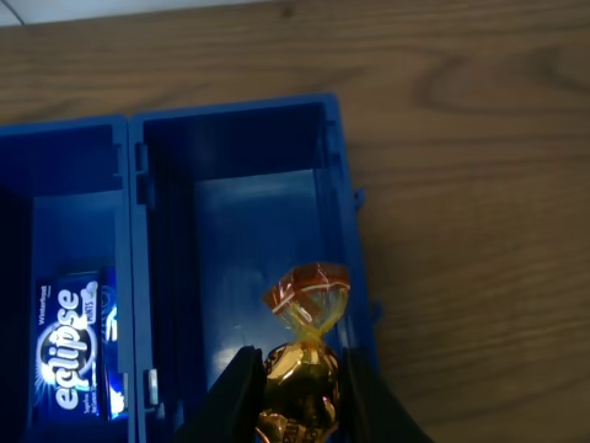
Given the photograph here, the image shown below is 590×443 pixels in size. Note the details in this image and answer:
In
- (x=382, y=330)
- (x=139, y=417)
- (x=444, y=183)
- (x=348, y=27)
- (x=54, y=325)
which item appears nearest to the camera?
(x=139, y=417)

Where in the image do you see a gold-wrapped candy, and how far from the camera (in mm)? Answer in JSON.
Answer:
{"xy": [305, 295], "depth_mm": 93}

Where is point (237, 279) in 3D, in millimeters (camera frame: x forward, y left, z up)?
(251, 35, -36)

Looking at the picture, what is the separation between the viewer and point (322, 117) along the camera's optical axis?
19.7 centimetres

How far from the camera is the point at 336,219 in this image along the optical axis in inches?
7.46

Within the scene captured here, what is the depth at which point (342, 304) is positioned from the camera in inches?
3.75

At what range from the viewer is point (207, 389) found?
0.233 metres

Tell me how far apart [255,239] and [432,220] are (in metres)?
0.117

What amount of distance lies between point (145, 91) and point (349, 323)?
21.7cm

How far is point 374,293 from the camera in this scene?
253 millimetres

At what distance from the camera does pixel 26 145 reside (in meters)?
0.196

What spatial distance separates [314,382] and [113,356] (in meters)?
0.169

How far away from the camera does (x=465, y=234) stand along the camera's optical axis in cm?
26.3

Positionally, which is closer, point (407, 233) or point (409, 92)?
point (407, 233)

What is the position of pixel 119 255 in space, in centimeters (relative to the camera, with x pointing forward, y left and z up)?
(17.4, 7.4, -1.4)

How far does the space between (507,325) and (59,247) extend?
11.15 inches

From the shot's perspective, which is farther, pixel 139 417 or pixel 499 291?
pixel 499 291

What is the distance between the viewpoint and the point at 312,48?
29.5 centimetres
